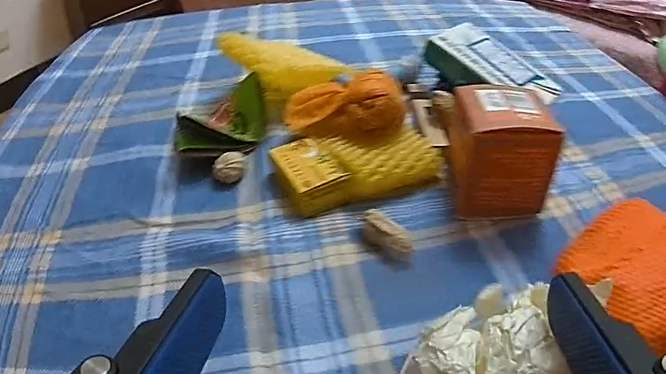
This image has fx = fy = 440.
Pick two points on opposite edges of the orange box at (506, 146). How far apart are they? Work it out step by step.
Actual size ≈ 6.4 cm
Endpoints: (506, 86), (506, 217)
Size in pixels = 217 - 86 = 131 px
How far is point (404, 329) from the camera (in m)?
0.159
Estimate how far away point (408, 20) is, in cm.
45.2
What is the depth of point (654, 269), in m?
0.136
